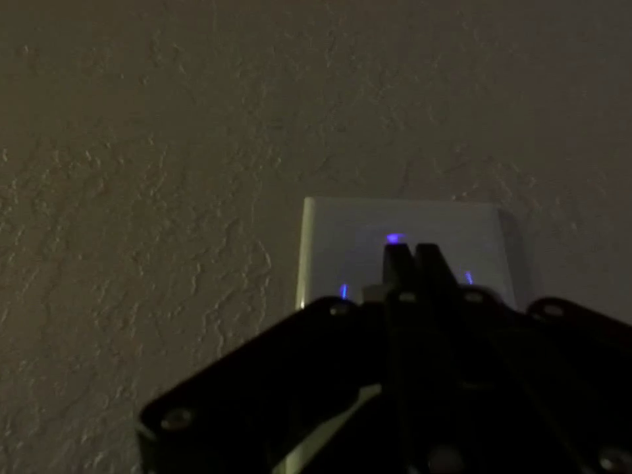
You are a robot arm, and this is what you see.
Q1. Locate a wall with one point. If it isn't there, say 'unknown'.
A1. <101, 264>

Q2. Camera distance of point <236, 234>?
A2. Maybe 0.195 m.

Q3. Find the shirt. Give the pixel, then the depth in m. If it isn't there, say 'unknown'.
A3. unknown

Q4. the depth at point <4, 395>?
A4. I'd say 0.163 m.

